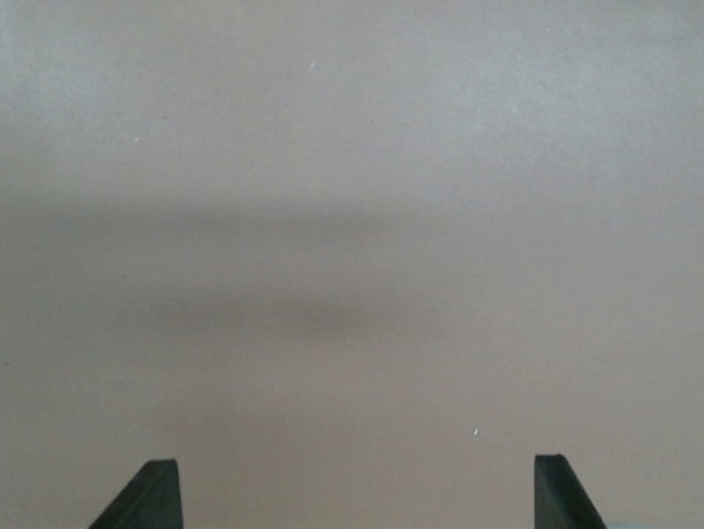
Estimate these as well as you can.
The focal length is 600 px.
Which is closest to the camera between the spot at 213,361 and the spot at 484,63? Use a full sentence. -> Of the two, the spot at 213,361 and the spot at 484,63, the one nearest the camera is the spot at 484,63.
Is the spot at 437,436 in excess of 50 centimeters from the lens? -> Yes.
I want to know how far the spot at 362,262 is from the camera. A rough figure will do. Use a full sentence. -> The scene depth at the spot at 362,262 is 59 centimeters.
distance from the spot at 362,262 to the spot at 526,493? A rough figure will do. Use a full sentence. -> Measured point to point, the spot at 362,262 and the spot at 526,493 are 30 centimeters apart.
